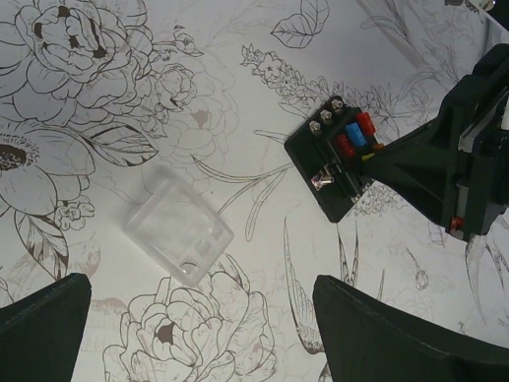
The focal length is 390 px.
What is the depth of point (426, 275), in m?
0.40
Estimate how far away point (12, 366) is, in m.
0.09
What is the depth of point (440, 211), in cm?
26.3
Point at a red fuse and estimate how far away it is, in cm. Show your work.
Location: (363, 120)
Edges: (360, 113), (371, 135)
Apparent size = √((371 − 360)² + (135 − 113)²) = 25 px
Physical size ≈ 2.0 cm
Depth = focal length × physical size ÷ apparent size = 390 × 2.0 ÷ 25 = 31.2 cm
